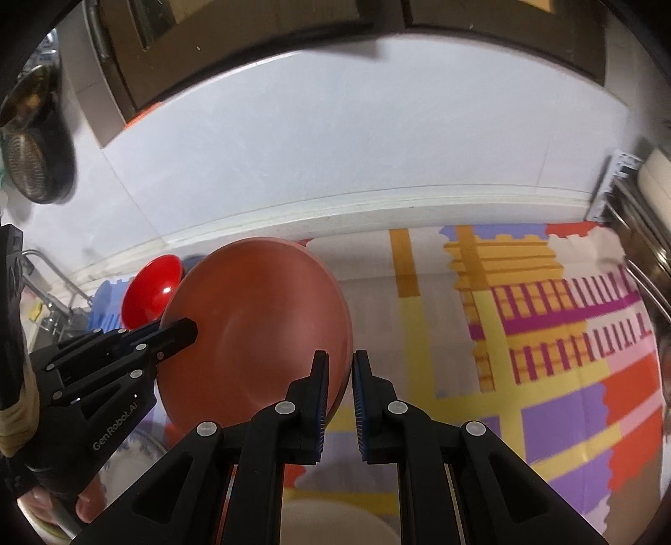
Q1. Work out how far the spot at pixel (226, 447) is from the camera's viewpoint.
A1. 6.2 cm

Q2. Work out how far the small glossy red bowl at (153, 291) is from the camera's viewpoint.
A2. 31.2 cm

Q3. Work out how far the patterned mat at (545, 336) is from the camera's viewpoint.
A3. 21.6 cm

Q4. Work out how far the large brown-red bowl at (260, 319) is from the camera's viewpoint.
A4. 16.6 cm

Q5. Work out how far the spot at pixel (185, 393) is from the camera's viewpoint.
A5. 13.0 cm

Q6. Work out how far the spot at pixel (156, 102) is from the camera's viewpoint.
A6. 20.3 cm

